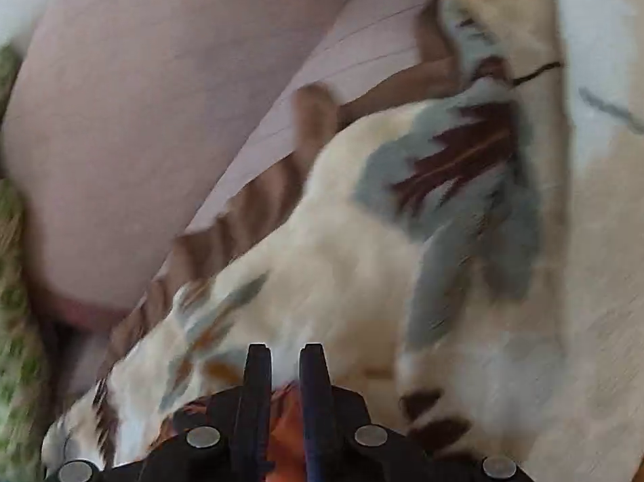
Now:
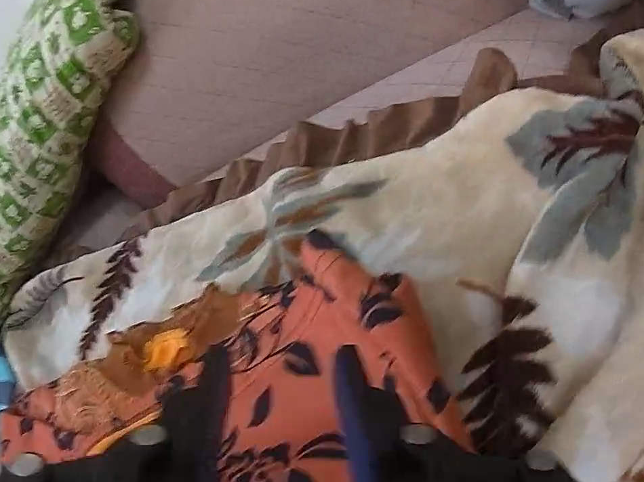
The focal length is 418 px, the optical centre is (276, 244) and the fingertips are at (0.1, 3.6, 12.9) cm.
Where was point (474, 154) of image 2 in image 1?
[333, 220]
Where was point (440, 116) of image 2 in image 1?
[293, 179]
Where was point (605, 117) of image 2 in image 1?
[454, 126]
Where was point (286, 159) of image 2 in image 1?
[179, 276]
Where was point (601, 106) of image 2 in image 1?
[446, 111]
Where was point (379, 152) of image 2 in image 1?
[254, 240]
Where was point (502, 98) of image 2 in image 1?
[331, 148]
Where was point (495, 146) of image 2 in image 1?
[347, 206]
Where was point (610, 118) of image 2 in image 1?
[460, 125]
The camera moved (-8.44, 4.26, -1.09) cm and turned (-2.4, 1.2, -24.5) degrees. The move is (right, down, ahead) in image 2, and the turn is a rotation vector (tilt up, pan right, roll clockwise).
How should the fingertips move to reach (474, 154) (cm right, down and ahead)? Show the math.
Match in image 1: (333, 220)
Lens distortion: too large to triangulate
Depth by eye ≈ 21.3 cm
Right of the camera ≈ 11.2 cm
Down from the camera ≈ -5.1 cm
Offset = (right, down, depth) − fingertips = (11.2, -5.1, 21.3) − (0.1, 3.6, 12.9) = (11.1, -8.7, 8.4) cm
Would the fingertips close on that exact spot? no
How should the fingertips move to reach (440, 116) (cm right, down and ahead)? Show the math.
Match in image 1: (293, 179)
Lens distortion: too large to triangulate
Depth by eye ≈ 24.3 cm
Right of the camera ≈ 10.5 cm
Down from the camera ≈ -8.2 cm
Offset = (right, down, depth) − fingertips = (10.5, -8.2, 24.3) − (0.1, 3.6, 12.9) = (10.4, -11.8, 11.4) cm
Would the fingertips close on that exact spot? no
